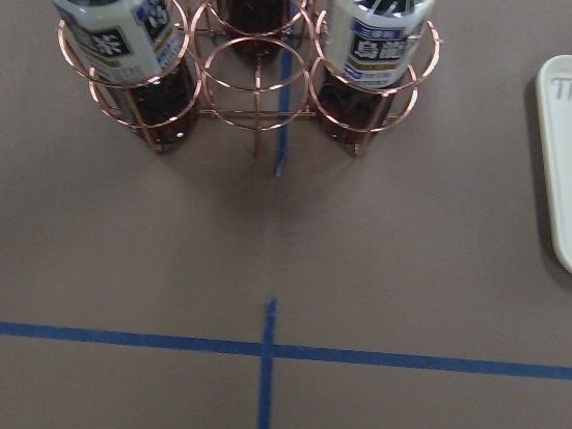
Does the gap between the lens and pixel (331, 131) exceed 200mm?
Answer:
Yes.
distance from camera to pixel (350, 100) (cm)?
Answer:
36.0cm or so.
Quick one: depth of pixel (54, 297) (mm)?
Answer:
388mm or so.
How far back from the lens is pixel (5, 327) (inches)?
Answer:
Estimated at 15.0in.
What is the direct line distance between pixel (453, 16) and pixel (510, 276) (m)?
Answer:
My estimate is 0.263m.
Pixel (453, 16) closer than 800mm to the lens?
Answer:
Yes.
